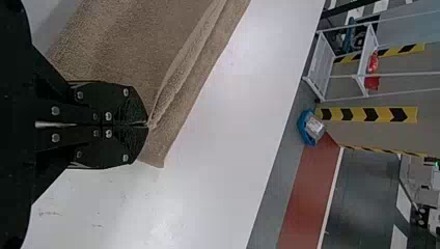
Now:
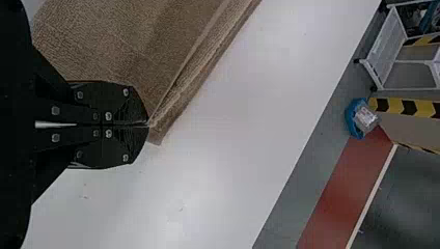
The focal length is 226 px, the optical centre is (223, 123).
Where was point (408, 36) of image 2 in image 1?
[336, 55]
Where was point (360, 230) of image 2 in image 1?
[326, 231]
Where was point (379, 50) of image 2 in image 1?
[316, 68]
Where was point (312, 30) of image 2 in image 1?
[269, 60]
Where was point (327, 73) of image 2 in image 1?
[284, 93]
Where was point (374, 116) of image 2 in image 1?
[321, 124]
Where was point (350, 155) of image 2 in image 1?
[307, 162]
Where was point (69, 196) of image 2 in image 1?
[85, 226]
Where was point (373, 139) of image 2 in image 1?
[323, 145]
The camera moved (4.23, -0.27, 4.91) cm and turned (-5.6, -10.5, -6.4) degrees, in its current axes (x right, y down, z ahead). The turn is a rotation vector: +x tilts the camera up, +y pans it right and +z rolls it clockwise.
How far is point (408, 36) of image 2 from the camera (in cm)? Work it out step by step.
In image 1: (336, 55)
Lens distortion: small
With the camera's turn undone = (336, 55) rotated by (5.6, 10.5, 6.4) degrees = (409, 38)
Disparity in y = 38 - 36 = 2 px, too small to triangulate
Depth by eye ≈ 205.7 cm
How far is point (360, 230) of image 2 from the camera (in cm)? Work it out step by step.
In image 1: (326, 231)
Lens distortion: small
With the camera's turn undone = (326, 231) rotated by (5.6, 10.5, 6.4) degrees = (362, 228)
Disparity in x = 362 - 360 = 2 px, too small to triangulate
Depth by eye ≈ 239.1 cm
